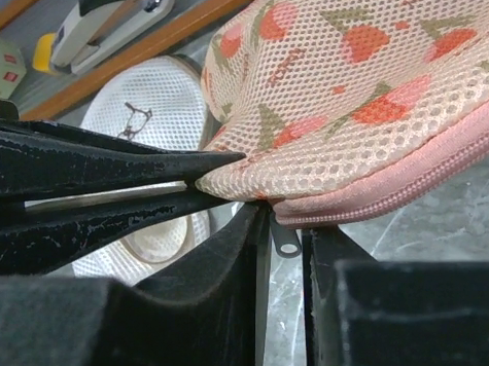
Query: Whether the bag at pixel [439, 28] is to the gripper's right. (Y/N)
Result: Y
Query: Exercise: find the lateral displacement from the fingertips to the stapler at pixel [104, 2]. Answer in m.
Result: left: 0.18 metres
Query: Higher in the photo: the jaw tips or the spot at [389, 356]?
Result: the jaw tips
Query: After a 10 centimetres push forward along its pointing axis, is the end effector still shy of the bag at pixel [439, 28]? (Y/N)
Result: N
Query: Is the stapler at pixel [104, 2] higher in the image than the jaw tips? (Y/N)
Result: Y
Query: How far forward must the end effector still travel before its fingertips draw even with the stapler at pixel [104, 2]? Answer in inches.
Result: about 11 inches
